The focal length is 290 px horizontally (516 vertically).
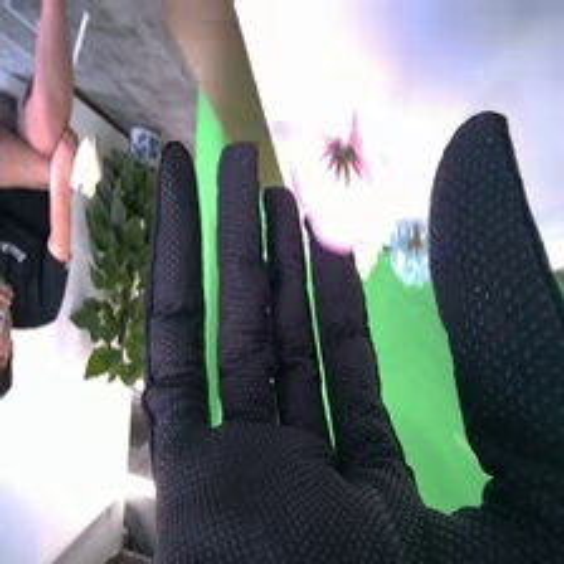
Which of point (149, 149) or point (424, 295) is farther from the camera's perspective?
point (149, 149)

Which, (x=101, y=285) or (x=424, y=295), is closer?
(x=424, y=295)

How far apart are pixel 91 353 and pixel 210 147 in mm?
2269

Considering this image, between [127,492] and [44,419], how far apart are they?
4.742 feet

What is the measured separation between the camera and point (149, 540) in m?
3.546

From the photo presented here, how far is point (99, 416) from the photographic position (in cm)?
305.0

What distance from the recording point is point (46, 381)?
2.427m

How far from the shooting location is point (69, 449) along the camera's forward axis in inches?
105.76

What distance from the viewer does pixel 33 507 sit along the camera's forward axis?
237.6 cm

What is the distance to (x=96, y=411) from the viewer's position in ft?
9.902

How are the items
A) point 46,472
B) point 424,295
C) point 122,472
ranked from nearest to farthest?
1. point 424,295
2. point 46,472
3. point 122,472

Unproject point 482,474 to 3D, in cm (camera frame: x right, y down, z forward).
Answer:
(81.0, 44.9, 115.7)

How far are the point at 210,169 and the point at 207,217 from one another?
0.126m

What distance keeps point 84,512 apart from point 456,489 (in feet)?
11.145

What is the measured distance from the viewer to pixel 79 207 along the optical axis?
268.8 centimetres

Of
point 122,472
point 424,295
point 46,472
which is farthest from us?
point 122,472

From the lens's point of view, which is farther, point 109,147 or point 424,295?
point 109,147

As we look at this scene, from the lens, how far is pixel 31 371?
229.4 centimetres

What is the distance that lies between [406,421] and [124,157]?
297.3 centimetres

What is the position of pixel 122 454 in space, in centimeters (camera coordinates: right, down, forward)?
(-199.9, 120.5, 346.9)

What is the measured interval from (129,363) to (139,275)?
534mm

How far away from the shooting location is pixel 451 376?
1.168 metres

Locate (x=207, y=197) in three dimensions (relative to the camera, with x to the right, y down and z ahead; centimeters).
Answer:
(-36.2, -21.8, 133.4)
